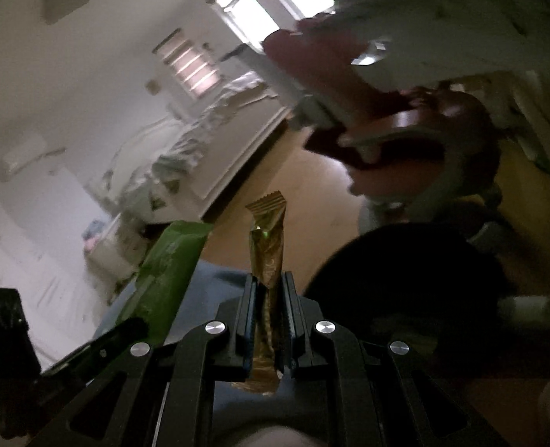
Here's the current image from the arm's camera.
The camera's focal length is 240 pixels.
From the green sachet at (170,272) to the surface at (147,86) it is 14.1 ft.
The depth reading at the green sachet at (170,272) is 0.5 ft.
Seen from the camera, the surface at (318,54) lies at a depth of 1.3 ft.
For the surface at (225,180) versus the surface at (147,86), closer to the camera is the surface at (225,180).
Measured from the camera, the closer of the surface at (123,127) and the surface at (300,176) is the surface at (300,176).
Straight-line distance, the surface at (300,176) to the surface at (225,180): 2.3 ft.
